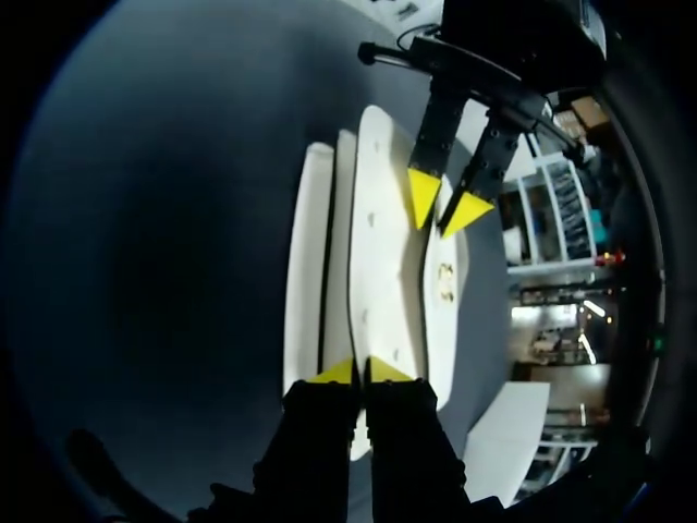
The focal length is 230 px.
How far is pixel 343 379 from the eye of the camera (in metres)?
0.085

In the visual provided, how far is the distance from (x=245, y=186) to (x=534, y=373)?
15.111 ft

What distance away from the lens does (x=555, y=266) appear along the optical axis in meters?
1.593

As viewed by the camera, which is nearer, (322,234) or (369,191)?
(369,191)

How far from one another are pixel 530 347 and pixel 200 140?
170.37 inches

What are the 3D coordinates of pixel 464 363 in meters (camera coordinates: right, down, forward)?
(0.158, 0.139, 0.307)

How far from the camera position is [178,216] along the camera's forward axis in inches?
3.76

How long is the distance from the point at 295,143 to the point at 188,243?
105 mm

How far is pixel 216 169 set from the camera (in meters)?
0.111

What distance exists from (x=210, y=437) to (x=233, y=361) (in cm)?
5.5

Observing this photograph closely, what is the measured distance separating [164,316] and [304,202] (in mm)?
113

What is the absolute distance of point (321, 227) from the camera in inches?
6.00

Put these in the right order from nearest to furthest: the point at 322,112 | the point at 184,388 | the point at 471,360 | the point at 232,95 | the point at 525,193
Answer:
the point at 184,388 → the point at 232,95 → the point at 322,112 → the point at 471,360 → the point at 525,193

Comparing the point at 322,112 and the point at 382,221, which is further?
the point at 322,112

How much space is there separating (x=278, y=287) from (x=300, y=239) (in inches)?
1.32

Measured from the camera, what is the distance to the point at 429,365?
5.44 inches

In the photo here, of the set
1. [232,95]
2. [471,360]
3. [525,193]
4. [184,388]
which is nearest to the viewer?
[184,388]

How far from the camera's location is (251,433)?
10.7cm

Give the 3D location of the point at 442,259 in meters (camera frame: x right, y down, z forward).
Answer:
(0.059, -0.008, 0.159)

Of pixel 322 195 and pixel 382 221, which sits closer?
pixel 382 221

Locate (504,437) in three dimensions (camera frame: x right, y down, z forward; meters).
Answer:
(0.262, 0.300, 0.276)

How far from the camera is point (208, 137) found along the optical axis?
0.347ft

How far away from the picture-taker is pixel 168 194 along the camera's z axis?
9.1 centimetres
